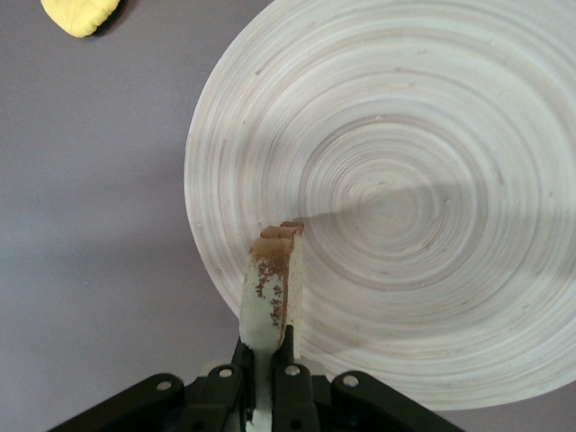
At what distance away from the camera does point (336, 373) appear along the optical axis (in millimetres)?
293

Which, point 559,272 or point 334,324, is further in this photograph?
point 334,324

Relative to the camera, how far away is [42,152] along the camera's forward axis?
0.38m

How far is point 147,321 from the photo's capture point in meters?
0.42

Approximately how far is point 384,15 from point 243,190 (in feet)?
0.50

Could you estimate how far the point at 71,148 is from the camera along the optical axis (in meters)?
0.36

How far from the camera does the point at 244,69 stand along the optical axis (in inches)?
9.03

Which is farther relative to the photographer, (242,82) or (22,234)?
(22,234)

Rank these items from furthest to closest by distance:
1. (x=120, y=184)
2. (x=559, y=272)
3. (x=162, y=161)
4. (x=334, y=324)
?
(x=120, y=184) → (x=162, y=161) → (x=334, y=324) → (x=559, y=272)

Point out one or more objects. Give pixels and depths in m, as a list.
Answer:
- toast (272, 288): 0.123 m
- plate (414, 180): 0.237 m

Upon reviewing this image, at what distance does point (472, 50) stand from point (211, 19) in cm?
18.6

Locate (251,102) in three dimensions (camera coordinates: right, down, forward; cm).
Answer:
(-2.7, -8.0, 24.2)

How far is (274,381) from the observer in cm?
11.2

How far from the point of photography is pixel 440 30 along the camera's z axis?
188mm

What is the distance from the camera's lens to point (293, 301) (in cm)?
16.4

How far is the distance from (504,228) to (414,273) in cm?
6.7

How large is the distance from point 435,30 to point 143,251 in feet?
1.10

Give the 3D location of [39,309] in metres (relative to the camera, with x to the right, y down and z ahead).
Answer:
(-0.363, 0.133, 0.499)
